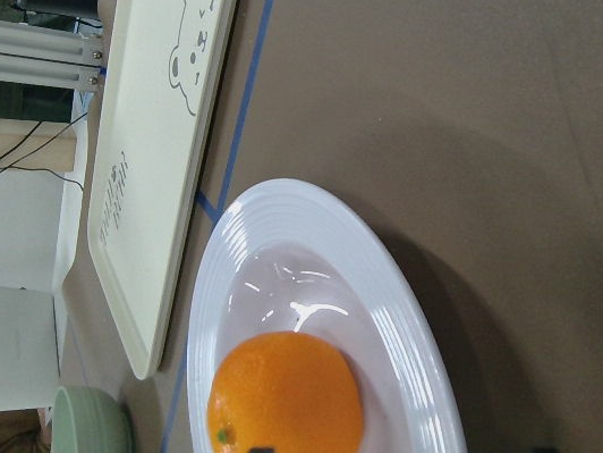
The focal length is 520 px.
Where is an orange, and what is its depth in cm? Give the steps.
Position in the image: (283, 393)
Endpoints: (211, 392), (357, 392)
Apparent size = 357 − 211 = 146 px
True size ≈ 5.9 cm
Distance = focal length × true size ÷ apparent size = 520 × 5.9 ÷ 146 = 21.0 cm
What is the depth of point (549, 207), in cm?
17.3
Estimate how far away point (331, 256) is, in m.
0.21
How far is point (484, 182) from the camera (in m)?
0.19
